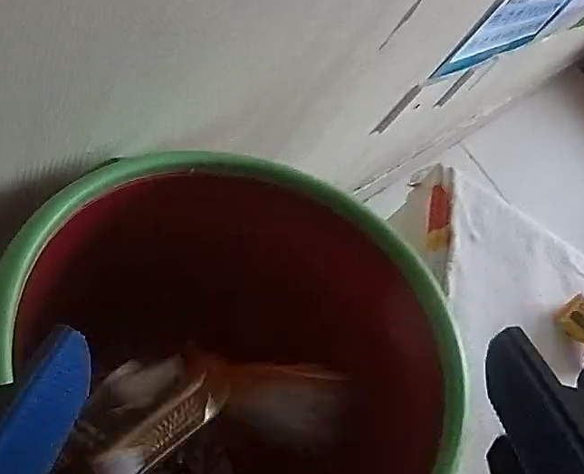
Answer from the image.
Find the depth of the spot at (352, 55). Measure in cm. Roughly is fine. I'd estimate 39 cm.
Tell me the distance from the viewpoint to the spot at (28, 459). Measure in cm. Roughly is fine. Roughly 8 cm.
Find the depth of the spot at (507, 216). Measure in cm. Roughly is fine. The spot at (507, 216) sits about 45 cm away.
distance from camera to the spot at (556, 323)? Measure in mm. Its depth is about 414 mm.
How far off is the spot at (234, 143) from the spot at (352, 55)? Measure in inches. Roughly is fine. Roughly 4 in.
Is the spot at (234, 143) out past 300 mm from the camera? Yes.
